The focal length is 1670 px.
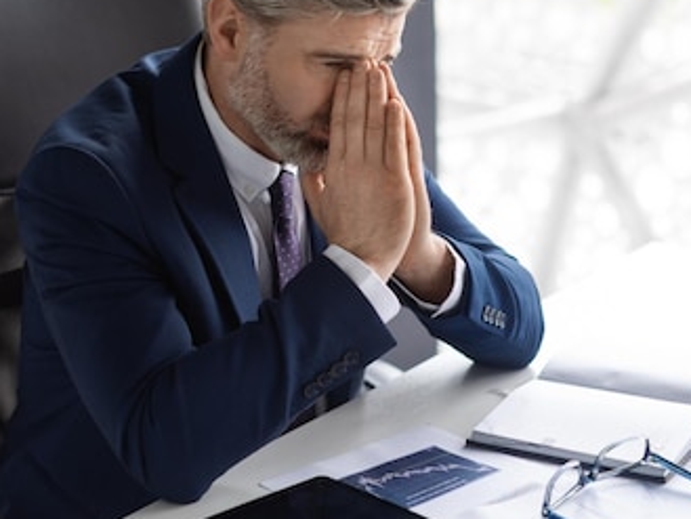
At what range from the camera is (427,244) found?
6.32ft

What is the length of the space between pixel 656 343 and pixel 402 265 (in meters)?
0.36

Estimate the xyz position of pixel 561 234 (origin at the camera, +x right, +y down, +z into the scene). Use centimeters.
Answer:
(53, -6, 409)

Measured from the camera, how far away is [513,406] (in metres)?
1.88

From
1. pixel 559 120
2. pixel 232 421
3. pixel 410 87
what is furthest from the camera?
pixel 559 120

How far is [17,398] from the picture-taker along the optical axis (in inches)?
78.9

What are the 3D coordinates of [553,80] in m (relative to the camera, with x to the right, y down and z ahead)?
(0.50, -0.43, 4.02)

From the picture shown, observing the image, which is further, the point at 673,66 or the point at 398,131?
the point at 673,66

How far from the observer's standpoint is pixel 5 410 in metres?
2.02

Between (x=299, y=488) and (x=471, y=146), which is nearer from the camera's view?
(x=299, y=488)

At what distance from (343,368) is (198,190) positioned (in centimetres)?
28

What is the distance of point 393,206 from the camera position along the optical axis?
1795 millimetres

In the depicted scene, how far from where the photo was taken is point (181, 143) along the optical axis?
1.87m

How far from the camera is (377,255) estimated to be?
1774mm

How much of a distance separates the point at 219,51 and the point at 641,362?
2.02 ft

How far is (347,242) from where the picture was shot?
5.82 ft

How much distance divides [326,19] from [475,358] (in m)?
0.46

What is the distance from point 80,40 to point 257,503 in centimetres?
72

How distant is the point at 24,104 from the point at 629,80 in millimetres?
2108

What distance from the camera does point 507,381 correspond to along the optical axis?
1.99m

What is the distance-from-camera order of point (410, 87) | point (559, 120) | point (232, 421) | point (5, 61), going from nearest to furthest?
1. point (232, 421)
2. point (5, 61)
3. point (410, 87)
4. point (559, 120)

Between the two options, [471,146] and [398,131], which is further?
[471,146]

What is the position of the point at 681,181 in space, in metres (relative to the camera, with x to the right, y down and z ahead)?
(0.76, -0.18, 3.77)
